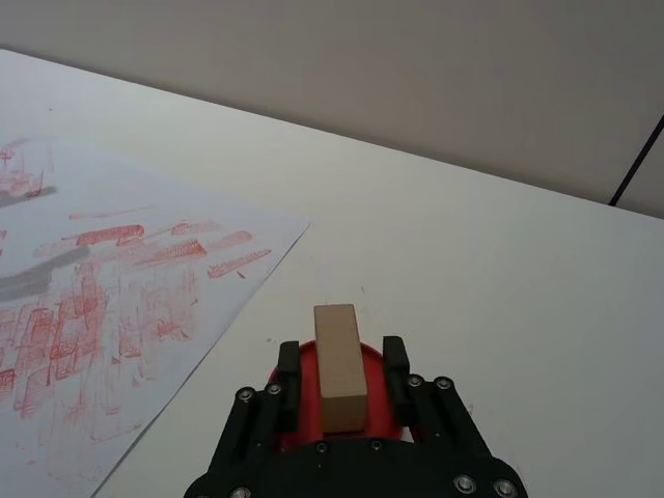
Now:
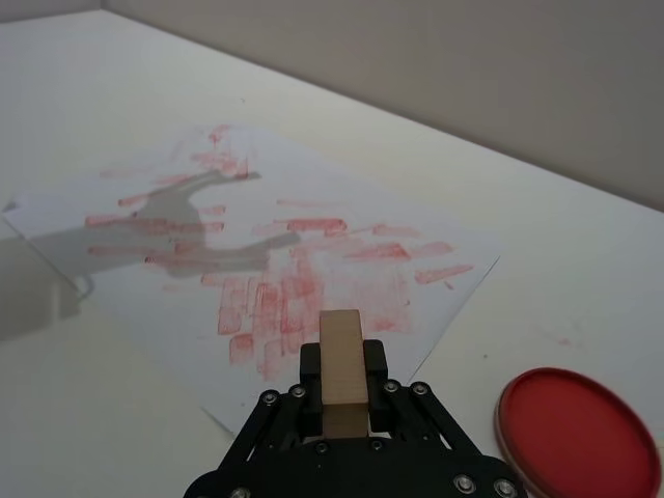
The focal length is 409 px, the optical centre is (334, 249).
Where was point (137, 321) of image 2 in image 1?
out of view
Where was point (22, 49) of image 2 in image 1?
out of view
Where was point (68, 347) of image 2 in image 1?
out of view
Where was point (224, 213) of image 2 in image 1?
[4, 238]
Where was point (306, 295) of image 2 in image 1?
[87, 312]
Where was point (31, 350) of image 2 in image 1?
out of view
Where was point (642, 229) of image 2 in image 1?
[442, 186]
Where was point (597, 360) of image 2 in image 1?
[377, 322]
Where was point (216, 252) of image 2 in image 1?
out of view
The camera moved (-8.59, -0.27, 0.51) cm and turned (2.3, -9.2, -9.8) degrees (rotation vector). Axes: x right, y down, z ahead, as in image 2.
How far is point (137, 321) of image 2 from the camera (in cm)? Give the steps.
In image 1: out of view, so can't triangulate
Estimated depth ≈ 21.1 cm
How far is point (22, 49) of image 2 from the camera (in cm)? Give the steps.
In image 1: out of view, so can't triangulate
Estimated depth ≈ 48.7 cm
